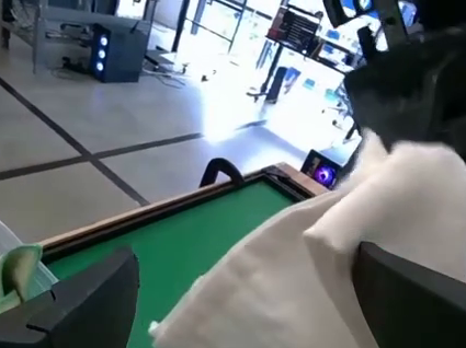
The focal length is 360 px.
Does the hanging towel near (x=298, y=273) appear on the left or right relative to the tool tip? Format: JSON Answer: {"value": "right"}
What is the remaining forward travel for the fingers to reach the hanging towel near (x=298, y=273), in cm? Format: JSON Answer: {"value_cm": 0.6}
